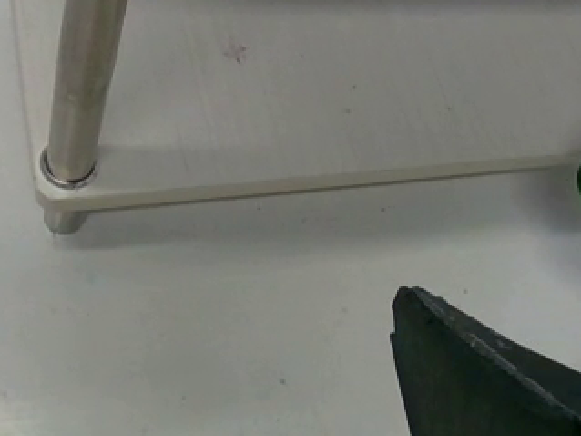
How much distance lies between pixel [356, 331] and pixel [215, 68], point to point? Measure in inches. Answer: 7.4 inches
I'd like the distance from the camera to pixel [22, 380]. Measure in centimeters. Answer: 37.9 centimeters
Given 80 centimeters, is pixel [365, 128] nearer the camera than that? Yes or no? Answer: yes
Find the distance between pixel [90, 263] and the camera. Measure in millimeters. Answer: 419 millimeters
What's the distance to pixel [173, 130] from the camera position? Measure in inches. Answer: 15.8 inches
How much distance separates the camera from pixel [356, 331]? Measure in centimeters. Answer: 46.2 centimeters
